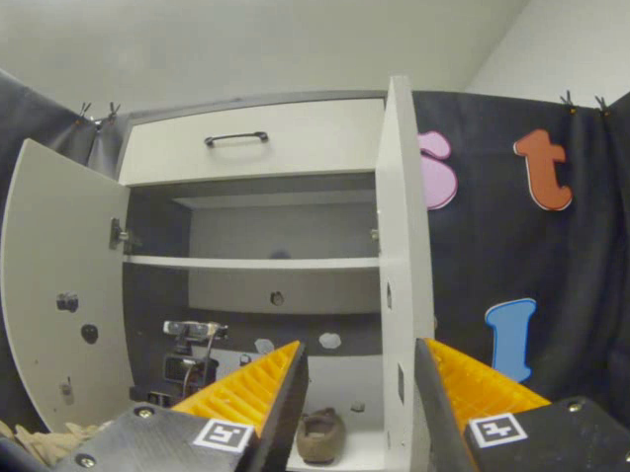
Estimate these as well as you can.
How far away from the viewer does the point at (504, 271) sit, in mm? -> 663 millimetres.
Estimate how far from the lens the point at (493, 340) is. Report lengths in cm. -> About 65.2 centimetres.
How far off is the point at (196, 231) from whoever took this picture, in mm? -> It's about 783 millimetres away.
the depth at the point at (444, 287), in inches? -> Maybe 26.8 inches.
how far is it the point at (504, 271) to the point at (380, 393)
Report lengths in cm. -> Around 45.3 centimetres.
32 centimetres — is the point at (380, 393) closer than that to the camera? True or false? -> false
